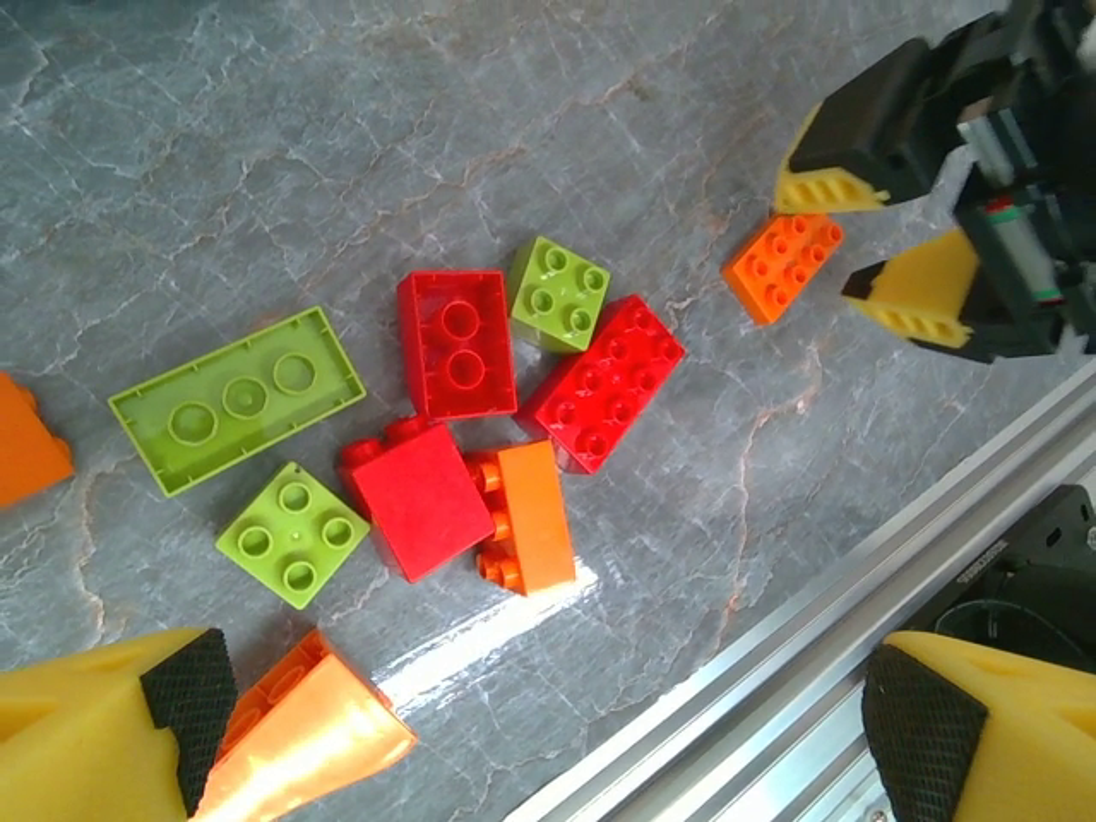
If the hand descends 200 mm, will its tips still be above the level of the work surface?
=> Nope.
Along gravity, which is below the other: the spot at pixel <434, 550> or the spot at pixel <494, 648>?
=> The spot at pixel <494, 648>.
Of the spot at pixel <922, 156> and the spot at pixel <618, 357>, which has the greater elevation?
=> The spot at pixel <922, 156>.
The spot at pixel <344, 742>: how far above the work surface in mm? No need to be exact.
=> 32 mm.
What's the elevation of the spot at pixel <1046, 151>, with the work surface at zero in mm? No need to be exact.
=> 122 mm.
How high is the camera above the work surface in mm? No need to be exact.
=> 228 mm.
